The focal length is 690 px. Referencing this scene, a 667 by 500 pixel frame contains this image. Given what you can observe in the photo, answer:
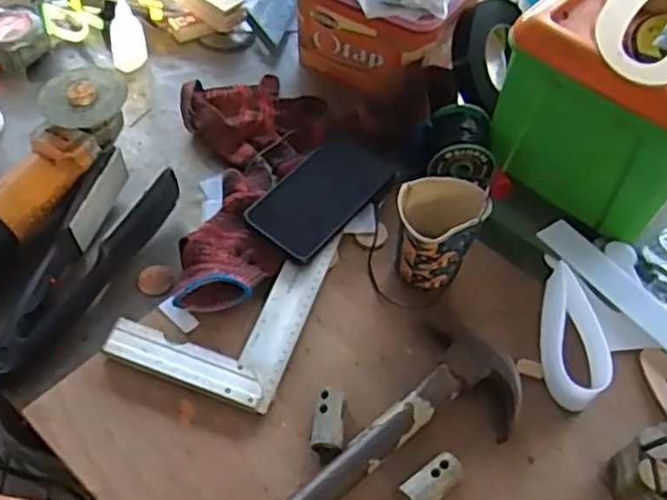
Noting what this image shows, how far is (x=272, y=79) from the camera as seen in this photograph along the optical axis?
0.857m

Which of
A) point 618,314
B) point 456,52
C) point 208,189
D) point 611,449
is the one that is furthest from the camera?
point 456,52

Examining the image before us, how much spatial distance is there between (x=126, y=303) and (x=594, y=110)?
1.563ft

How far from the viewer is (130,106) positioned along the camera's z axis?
2.644ft

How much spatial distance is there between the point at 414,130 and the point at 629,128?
0.210m

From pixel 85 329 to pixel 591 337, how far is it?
0.450m

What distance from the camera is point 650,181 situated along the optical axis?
65.5 centimetres

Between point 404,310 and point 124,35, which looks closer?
point 404,310

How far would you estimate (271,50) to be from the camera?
2.986 ft

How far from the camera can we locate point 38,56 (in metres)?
0.822

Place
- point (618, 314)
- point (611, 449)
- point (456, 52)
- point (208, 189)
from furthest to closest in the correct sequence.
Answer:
point (456, 52) > point (208, 189) > point (618, 314) > point (611, 449)

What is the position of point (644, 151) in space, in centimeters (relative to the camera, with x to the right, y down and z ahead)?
(28.2, -8.9, 64.0)

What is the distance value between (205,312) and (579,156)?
394 millimetres

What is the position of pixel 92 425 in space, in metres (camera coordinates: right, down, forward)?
(-0.198, 0.144, 0.558)

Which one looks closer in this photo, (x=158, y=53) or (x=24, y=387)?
(x=24, y=387)

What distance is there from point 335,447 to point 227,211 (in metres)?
0.257

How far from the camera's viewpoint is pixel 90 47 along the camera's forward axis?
0.856 meters

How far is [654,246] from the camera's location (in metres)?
0.716

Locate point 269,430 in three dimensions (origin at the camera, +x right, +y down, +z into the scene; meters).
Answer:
(-0.053, 0.148, 0.566)

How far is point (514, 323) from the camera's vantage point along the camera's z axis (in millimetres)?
642

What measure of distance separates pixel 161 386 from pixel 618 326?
1.357ft

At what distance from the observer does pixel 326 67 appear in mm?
858

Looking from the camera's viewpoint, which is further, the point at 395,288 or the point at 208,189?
the point at 208,189
